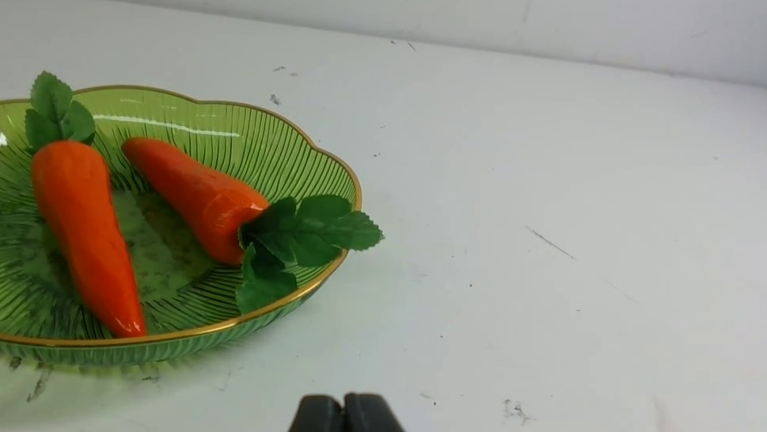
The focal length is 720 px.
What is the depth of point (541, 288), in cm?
40.5
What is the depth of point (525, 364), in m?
0.352
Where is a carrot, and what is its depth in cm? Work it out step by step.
Location: (70, 170)
Opposite edges: (43, 216), (112, 199)
Size in pixels = √((112 - 43)² + (216 - 199)²) = 71 px
Physical size ≈ 3.8 cm
Depth = focal length · physical size / size in pixels = 720 · 3.8 / 71 = 38.5 cm
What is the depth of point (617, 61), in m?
0.738
